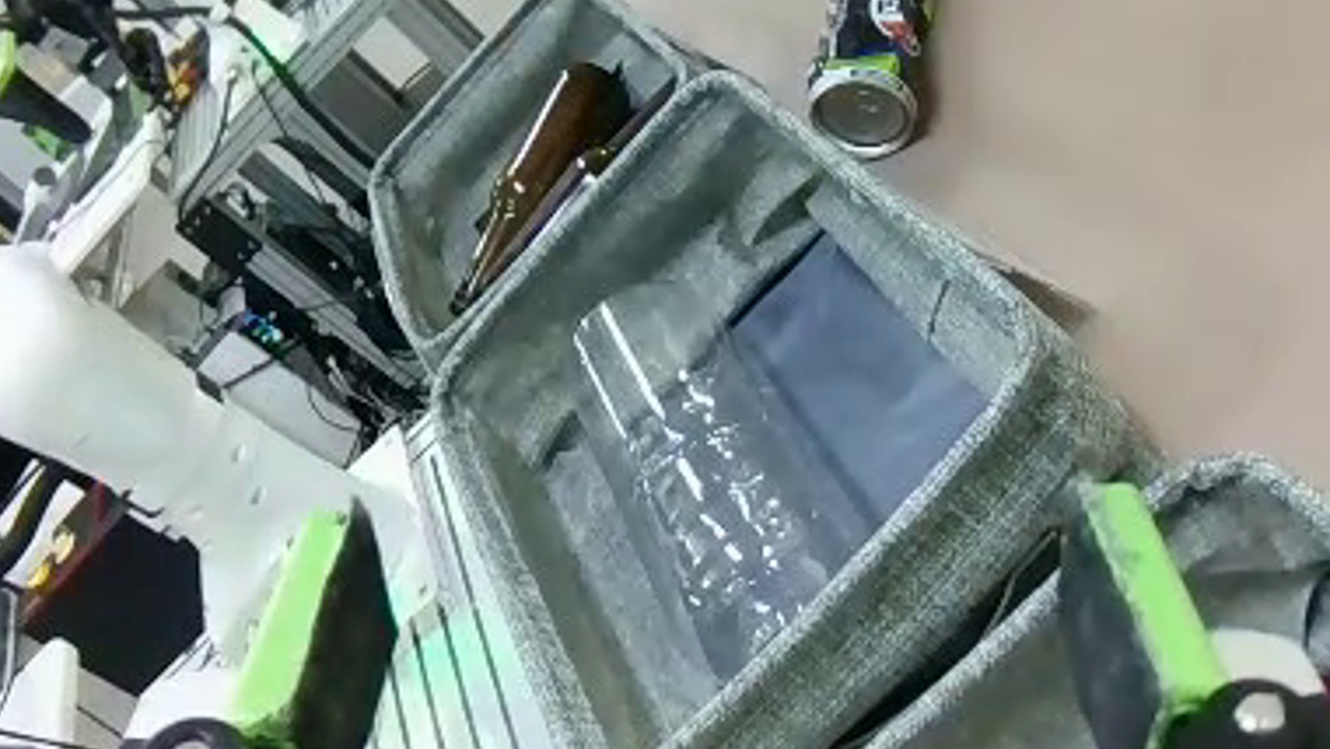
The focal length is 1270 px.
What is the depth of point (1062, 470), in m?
0.39
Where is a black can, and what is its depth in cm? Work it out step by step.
Position in the image: (869, 78)
Edges: (824, 37), (925, 48)
Span in pixels = sqrt((925 - 824)^2 + (48 - 37)^2) = 102 px
Real span ≈ 5.3 cm
Depth = focal length * real span / span in pixels = 1270 * 5.3 / 102 = 66.0 cm
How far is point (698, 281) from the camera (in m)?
0.64
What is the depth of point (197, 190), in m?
2.20
